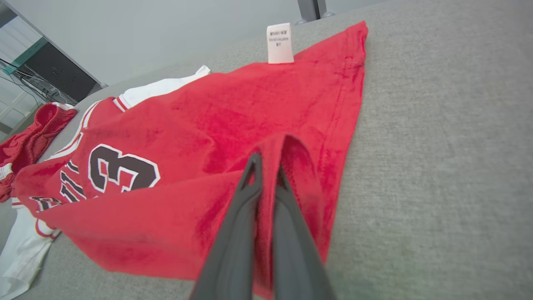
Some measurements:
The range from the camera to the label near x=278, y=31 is 17 cm.
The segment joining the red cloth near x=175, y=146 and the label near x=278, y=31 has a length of 13 cm.
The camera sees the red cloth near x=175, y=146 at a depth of 17 cm.
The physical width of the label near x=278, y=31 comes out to 2 cm.
